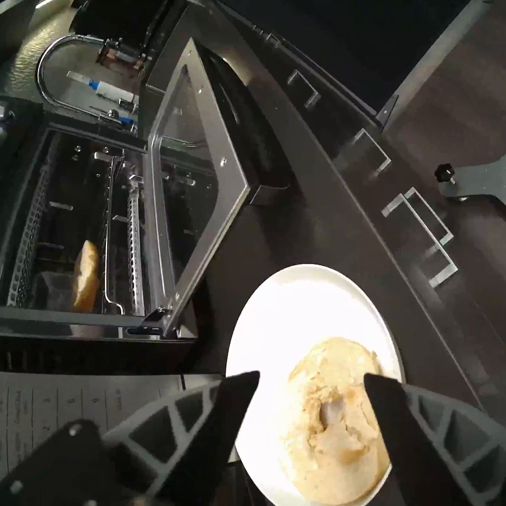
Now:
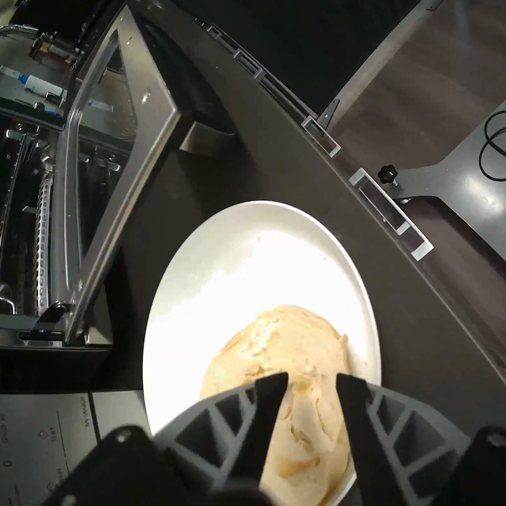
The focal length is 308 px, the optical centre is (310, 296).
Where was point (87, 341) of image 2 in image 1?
[179, 335]
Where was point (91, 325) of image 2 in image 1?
[181, 323]
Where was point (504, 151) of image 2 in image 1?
out of view
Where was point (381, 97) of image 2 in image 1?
[440, 91]
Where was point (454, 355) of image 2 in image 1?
[439, 369]
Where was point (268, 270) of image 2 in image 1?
[313, 293]
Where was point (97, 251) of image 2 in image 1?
[191, 274]
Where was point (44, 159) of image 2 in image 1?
[130, 177]
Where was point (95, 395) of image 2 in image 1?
[185, 376]
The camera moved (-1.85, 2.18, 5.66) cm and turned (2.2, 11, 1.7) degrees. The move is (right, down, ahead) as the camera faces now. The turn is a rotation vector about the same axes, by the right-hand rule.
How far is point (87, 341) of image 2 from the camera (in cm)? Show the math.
In image 1: (179, 335)
Lens distortion: too large to triangulate
Depth: about 21.6 cm
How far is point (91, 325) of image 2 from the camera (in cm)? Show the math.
In image 1: (181, 323)
Lens distortion: too large to triangulate
Depth: about 22.2 cm
